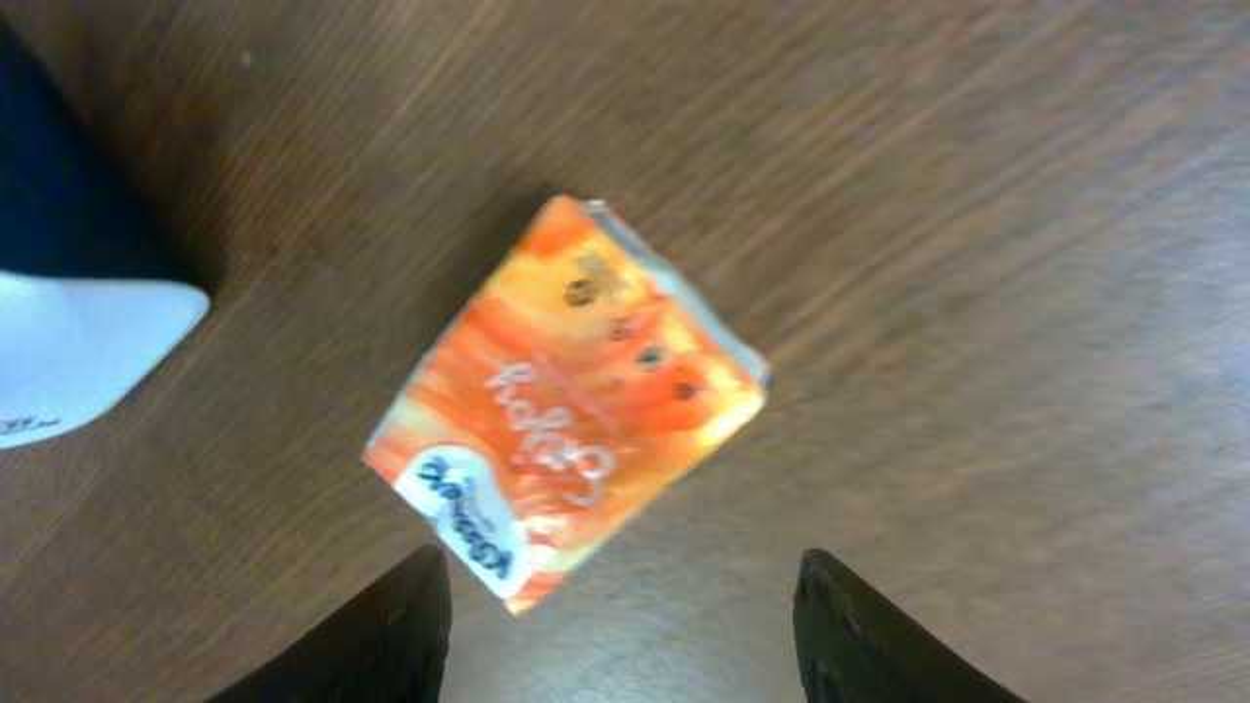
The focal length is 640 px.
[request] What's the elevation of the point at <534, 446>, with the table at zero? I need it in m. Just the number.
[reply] 0.028
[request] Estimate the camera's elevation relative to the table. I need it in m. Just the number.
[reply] 0.134
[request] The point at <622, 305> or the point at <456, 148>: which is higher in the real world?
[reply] point at <622, 305>
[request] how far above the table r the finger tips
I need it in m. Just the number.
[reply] 0.055
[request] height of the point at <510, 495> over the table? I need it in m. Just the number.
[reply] 0.029
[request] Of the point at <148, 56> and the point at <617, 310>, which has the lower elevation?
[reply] point at <148, 56>
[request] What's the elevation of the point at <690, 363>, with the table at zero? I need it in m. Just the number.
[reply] 0.026
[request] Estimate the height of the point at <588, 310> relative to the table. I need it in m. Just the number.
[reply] 0.025
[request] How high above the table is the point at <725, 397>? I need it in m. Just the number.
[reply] 0.026
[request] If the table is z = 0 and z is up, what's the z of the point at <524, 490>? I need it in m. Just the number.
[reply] 0.029
